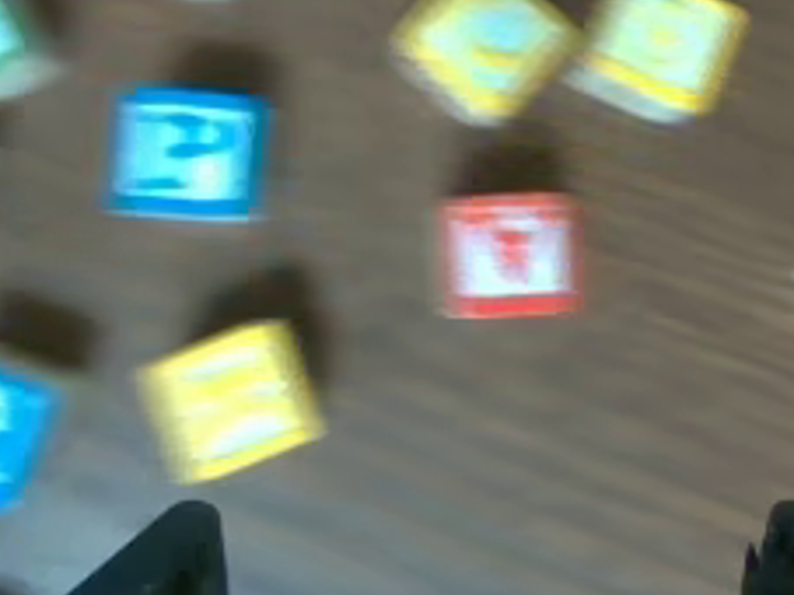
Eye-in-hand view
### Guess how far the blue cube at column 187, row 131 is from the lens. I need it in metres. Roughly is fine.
Its depth is about 0.27 m.

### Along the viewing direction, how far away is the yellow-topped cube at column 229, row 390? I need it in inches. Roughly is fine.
Depth: 11 in.

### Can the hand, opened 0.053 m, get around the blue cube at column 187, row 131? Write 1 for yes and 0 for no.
1

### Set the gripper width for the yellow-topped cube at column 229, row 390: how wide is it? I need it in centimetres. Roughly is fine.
Around 4 cm, I'd say.

